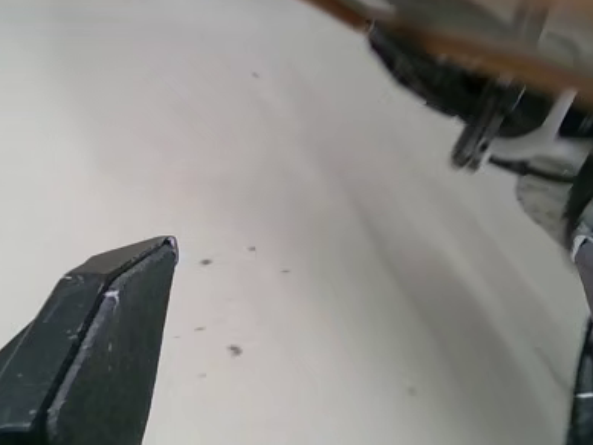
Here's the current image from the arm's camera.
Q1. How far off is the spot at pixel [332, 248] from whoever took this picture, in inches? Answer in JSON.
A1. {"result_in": 12.5}

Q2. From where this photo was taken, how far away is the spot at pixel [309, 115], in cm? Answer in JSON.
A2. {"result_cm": 38.5}

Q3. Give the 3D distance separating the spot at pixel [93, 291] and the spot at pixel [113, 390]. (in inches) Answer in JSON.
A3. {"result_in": 0.5}

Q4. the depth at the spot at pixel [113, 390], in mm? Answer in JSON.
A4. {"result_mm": 76}

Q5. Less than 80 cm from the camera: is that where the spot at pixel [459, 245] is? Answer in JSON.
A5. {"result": true}

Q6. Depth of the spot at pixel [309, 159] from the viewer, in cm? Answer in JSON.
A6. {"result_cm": 35.4}

